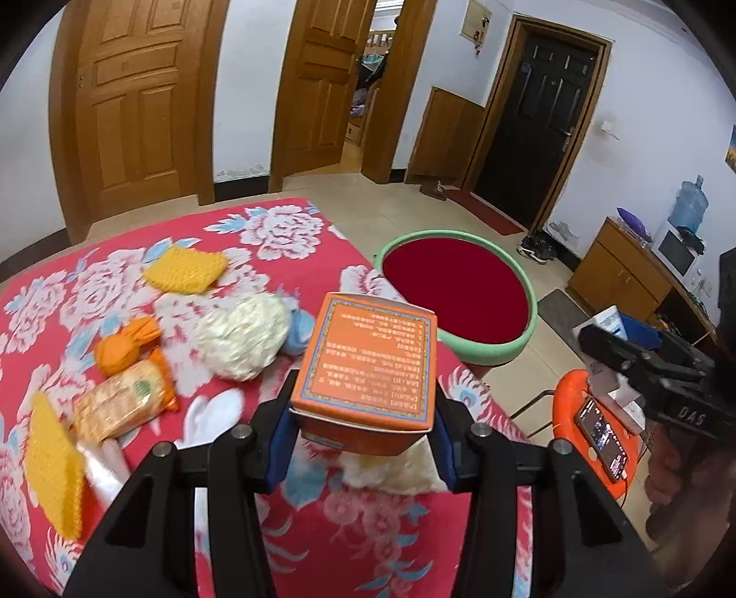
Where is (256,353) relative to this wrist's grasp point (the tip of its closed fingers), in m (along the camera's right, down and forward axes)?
(-0.067, -0.005, 0.035)

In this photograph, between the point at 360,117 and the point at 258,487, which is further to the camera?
the point at 360,117

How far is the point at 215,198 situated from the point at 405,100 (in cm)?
146.2

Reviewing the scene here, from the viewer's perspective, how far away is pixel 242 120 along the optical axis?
3.934 feet

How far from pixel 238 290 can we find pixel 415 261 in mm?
301

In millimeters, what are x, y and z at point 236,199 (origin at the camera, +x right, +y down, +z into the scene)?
(-773, -635, 1503)

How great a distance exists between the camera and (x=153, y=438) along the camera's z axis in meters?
0.135

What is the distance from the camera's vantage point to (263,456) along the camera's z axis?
6.8 cm

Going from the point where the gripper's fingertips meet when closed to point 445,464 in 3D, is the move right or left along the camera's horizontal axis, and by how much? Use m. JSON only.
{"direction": "right", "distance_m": 0.024}

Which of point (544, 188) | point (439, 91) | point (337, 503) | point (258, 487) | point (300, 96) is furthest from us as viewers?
point (544, 188)

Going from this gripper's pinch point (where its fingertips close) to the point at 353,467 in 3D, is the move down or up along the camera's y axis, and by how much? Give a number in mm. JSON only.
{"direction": "down", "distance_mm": 48}

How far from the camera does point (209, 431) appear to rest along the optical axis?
5.47 inches

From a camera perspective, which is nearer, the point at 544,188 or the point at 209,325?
the point at 209,325

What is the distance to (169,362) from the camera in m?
0.179

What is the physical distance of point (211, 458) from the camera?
0.200ft

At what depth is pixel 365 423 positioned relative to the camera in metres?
0.078

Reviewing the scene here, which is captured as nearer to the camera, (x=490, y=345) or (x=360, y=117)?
(x=490, y=345)

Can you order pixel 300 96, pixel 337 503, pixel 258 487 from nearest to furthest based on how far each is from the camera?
pixel 258 487, pixel 337 503, pixel 300 96

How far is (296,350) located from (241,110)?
1559 mm

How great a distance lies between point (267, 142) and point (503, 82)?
2142 mm

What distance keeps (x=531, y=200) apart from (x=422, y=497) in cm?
264.1

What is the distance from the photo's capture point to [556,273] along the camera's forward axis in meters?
1.714

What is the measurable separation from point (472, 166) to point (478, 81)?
87.9 centimetres

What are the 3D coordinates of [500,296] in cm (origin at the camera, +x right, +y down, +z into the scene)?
(22.9, -1.4, 43.8)

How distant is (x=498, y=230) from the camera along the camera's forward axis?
197.1 centimetres

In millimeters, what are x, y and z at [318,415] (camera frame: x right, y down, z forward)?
(-14, 33, 80)

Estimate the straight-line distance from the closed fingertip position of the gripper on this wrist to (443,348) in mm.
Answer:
139
